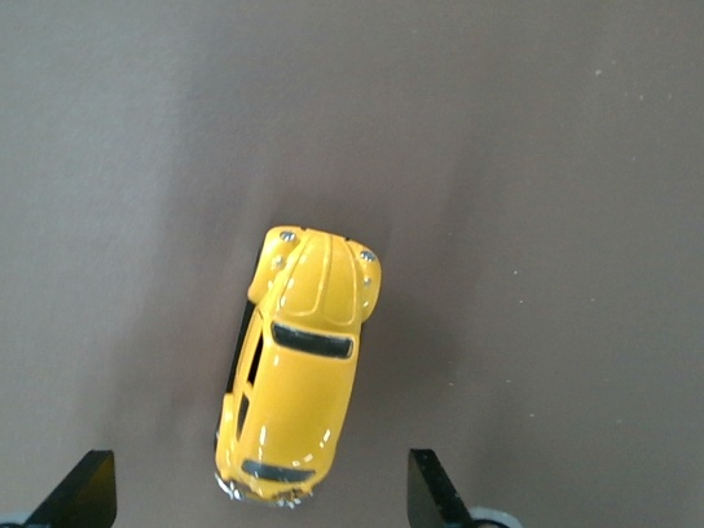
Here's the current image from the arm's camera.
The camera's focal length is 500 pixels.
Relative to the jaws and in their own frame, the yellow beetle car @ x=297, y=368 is 0.011 m to the right, 0.028 m up and 0.009 m forward.
